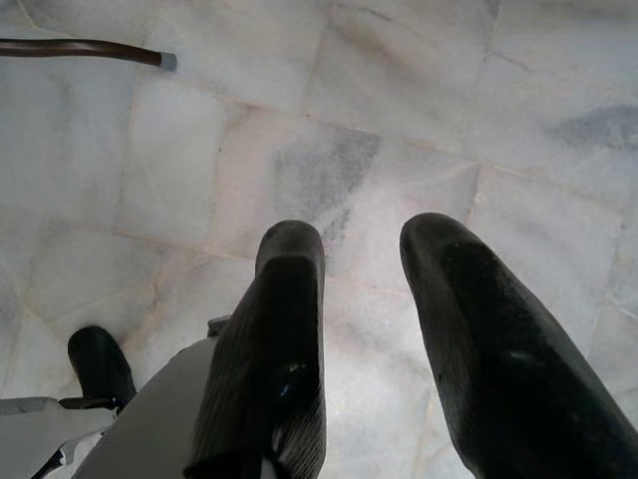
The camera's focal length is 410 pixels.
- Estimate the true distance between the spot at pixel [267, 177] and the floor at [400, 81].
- About 26.8 cm
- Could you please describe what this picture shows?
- The picture looks down past two black, ribbed gripper fingers at a pale, marble-like tiled surface with grey and pinkish patches, with a brown tube-like piece at the upper left and a rounded black tip and grey parts at the lower left.
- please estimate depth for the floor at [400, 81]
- About 66.1 cm
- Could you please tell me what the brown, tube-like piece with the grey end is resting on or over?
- It is over the pale tiled floor.
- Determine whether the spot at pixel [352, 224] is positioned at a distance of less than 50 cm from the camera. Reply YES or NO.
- NO
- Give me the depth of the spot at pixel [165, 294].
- About 63.4 cm
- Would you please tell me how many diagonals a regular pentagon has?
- Five diagonals.
